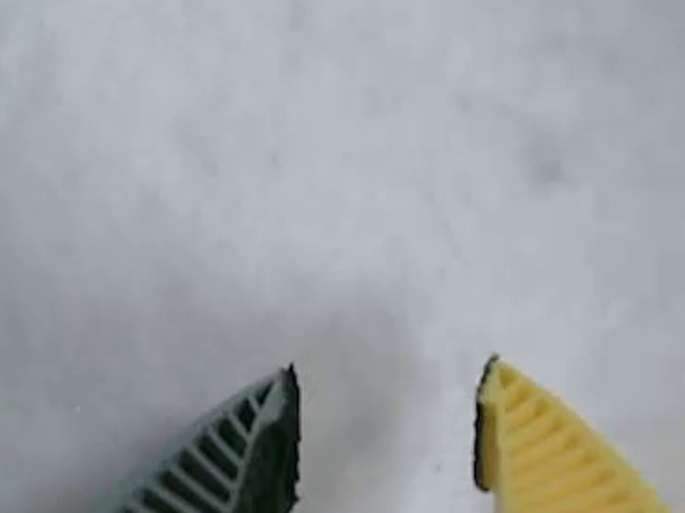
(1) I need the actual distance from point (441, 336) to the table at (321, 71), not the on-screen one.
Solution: around 5.5 cm
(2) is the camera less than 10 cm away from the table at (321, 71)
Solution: nope
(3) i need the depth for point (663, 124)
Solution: around 15.7 cm
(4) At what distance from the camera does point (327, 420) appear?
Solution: around 15.0 cm
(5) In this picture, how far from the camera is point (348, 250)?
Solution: around 15.5 cm
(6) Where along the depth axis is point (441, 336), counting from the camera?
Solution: around 15.3 cm
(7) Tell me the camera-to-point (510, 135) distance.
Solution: around 15.8 cm
